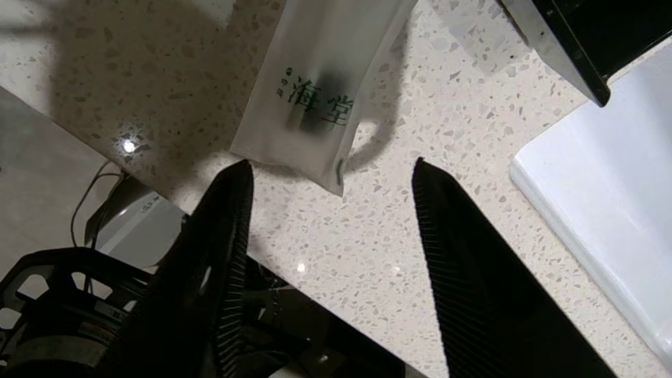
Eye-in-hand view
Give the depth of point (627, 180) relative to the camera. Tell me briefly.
Measured from the camera, point (627, 180) is 0.257 meters away.
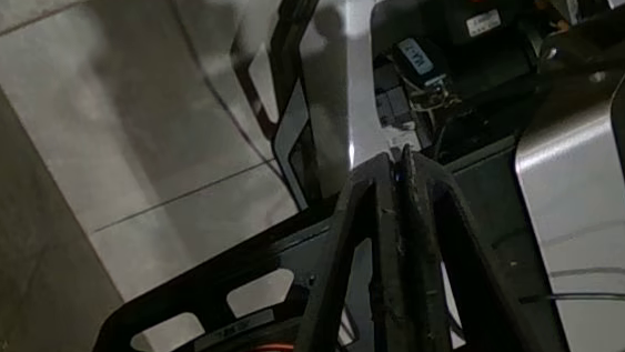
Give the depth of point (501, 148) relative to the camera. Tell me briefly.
Measured from the camera, point (501, 148) is 0.339 meters away.
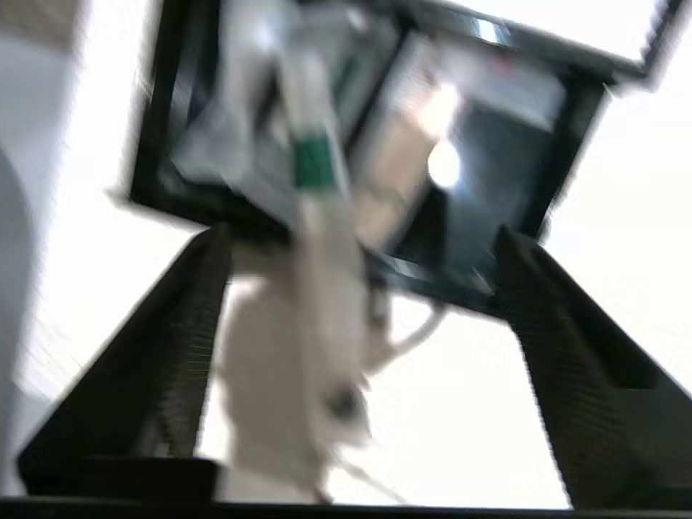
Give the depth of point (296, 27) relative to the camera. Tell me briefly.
Measured from the camera, point (296, 27) is 0.226 meters away.
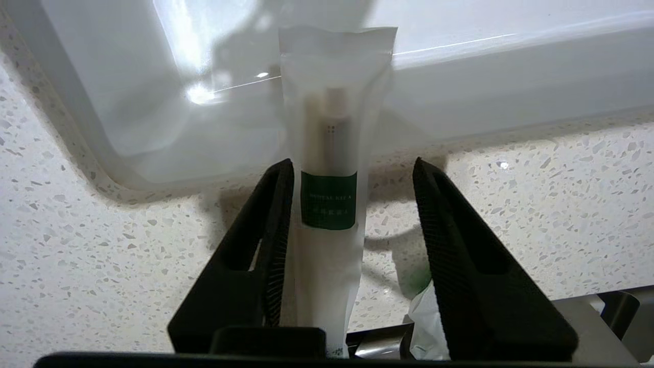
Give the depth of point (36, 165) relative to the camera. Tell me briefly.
Measured from the camera, point (36, 165) is 0.143 meters away.
